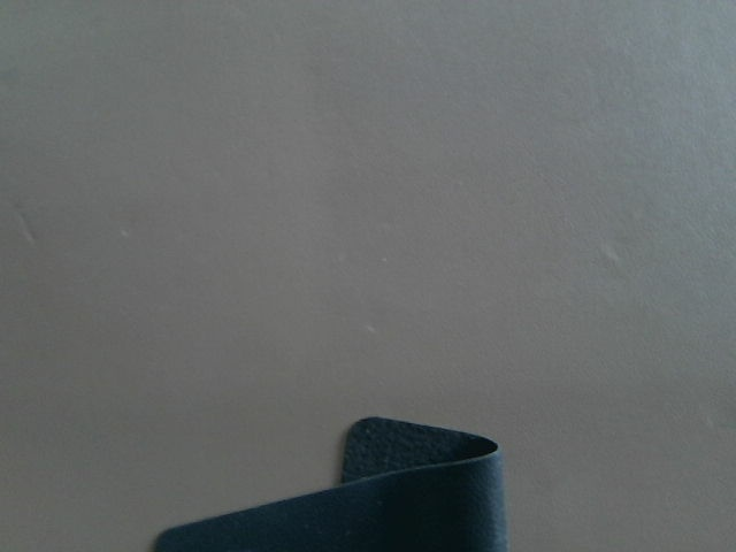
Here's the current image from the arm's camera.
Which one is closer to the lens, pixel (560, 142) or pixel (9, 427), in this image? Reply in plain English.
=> Pretty sure it's pixel (560, 142).
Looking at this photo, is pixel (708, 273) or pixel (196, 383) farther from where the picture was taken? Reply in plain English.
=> I think pixel (196, 383).
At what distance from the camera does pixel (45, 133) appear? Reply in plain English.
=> Approximately 8.9 inches.
